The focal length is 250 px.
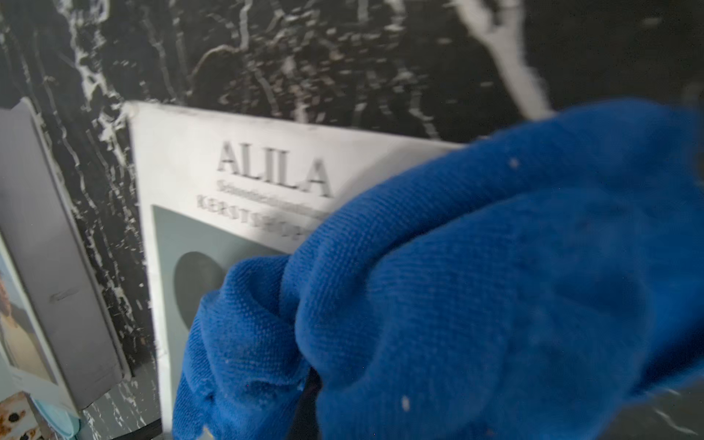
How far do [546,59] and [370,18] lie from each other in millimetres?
67

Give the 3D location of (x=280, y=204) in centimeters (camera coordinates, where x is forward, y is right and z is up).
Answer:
(11.7, -3.0, 0.8)

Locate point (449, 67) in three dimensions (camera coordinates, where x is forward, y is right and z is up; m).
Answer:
(0.096, 0.042, 0.056)

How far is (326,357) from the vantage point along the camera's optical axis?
2.80 inches

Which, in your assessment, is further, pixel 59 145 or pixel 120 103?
pixel 59 145

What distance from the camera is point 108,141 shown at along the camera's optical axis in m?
0.181

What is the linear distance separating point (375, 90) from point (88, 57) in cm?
20.7

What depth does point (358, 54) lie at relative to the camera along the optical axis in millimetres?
107

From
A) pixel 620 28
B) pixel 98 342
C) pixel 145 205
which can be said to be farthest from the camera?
pixel 98 342

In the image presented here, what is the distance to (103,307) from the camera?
24.4cm

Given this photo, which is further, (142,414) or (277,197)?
(142,414)

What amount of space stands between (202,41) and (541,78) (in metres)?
0.159

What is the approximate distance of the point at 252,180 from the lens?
0.404 ft

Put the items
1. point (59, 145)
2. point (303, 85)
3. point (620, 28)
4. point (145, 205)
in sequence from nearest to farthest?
point (620, 28) → point (303, 85) → point (145, 205) → point (59, 145)

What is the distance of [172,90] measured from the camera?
147mm

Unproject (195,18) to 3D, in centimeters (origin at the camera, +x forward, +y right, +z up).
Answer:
(13.2, -7.8, 10.2)

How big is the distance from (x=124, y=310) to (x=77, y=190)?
0.107m

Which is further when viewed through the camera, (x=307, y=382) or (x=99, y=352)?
(x=99, y=352)

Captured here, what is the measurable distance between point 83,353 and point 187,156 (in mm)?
234

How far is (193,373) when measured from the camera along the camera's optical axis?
0.366ft

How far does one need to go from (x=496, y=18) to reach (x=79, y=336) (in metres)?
0.373

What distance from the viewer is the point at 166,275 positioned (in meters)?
0.181

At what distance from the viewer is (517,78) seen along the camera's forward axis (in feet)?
0.295
